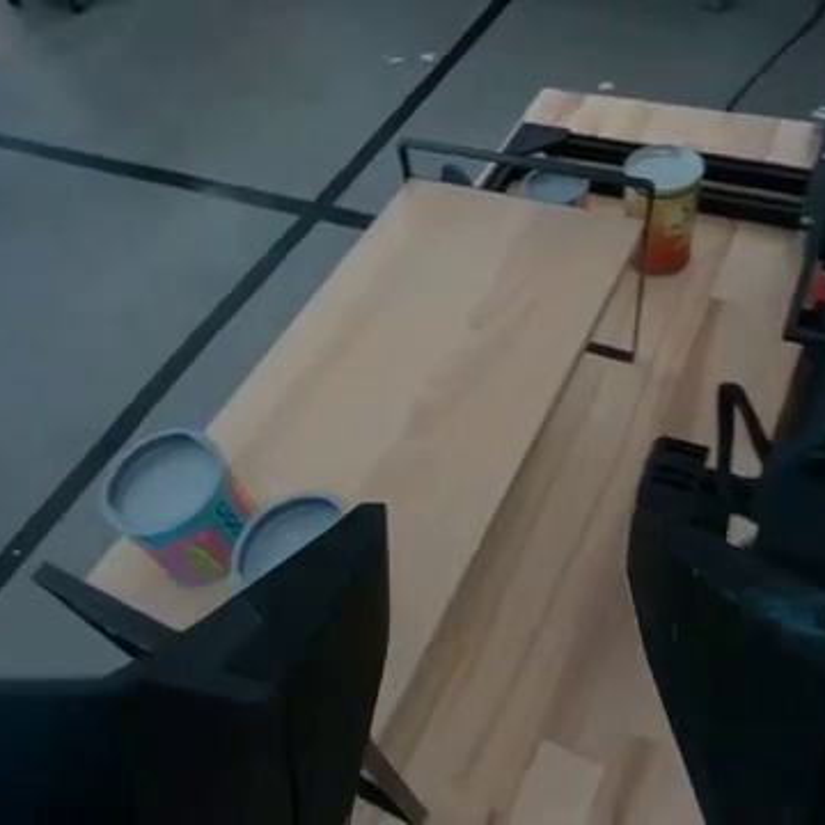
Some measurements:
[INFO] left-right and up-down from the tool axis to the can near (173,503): 156 millimeters to the left / 115 millimeters down
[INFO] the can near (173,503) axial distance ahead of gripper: 245 millimeters
